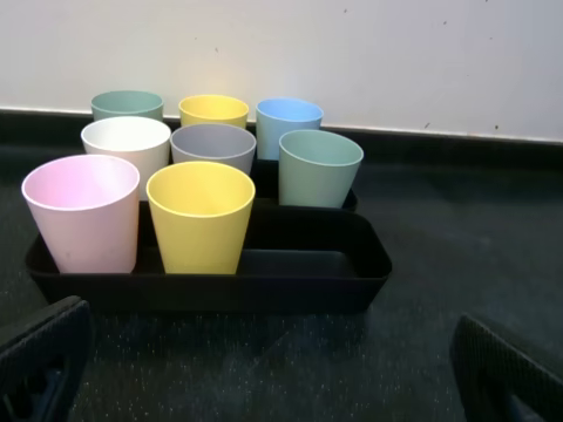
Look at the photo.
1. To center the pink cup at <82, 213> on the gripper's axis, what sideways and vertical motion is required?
Left by 4.8 in and down by 1.5 in.
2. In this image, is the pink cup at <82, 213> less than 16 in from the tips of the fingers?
Yes.
